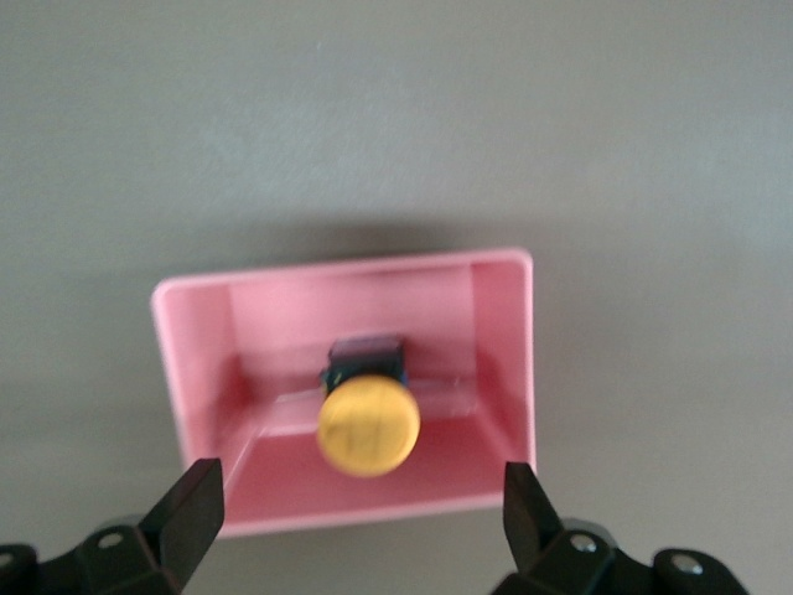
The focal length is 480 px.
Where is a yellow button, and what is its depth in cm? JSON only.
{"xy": [369, 420], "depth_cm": 18.2}
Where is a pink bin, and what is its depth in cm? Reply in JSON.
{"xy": [245, 337], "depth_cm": 25.1}
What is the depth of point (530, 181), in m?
0.250
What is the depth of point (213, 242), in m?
0.243
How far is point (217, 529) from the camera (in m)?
0.146
